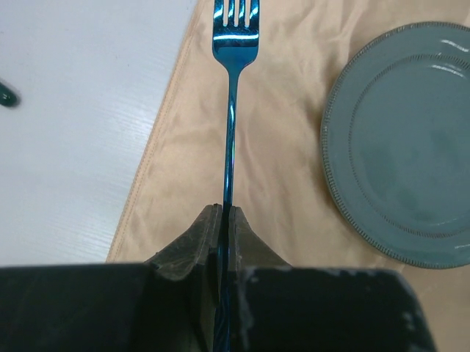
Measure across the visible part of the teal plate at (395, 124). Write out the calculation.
Physical size: about 20.2 cm
Edges: (395, 28), (395, 258)
Size in the image = 258 - 28 = 230 px
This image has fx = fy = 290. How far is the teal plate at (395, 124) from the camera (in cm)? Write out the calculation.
Depth = focal length * physical size / size in the image = 290 * 20.2 / 230 = 25.5 cm
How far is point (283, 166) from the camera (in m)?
0.258
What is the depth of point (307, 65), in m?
0.262
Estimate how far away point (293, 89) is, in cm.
26.0
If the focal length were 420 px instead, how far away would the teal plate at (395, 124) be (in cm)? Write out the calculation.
Depth = focal length * physical size / size in the image = 420 * 20.2 / 230 = 36.9 cm
